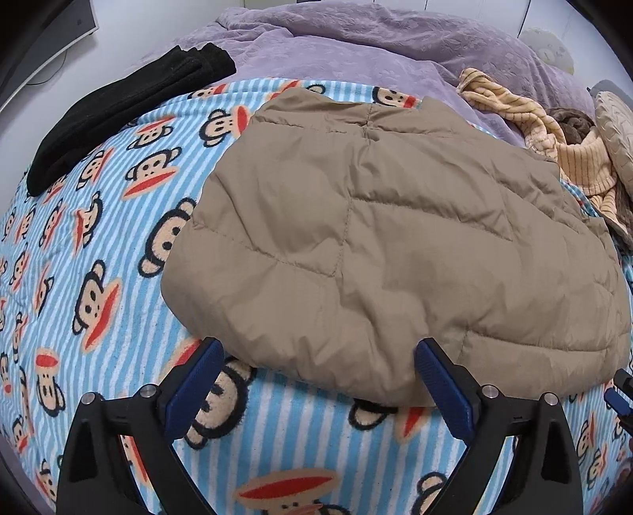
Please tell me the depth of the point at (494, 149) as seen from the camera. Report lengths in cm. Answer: 16.5cm
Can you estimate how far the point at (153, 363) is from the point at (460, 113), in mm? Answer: 575mm
